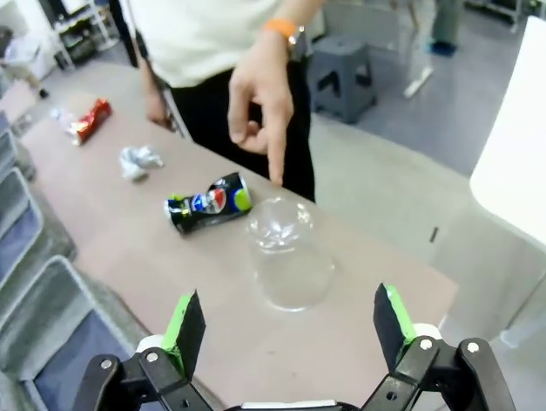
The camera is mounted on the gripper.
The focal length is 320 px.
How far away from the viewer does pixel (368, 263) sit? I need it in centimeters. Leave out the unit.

35.0

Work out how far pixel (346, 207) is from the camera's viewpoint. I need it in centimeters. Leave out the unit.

154.0

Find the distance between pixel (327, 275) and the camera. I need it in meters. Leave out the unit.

0.352

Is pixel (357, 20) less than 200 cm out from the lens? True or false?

False.

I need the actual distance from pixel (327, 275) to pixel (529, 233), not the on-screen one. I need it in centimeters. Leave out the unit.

28.5

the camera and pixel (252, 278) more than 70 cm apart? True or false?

False.

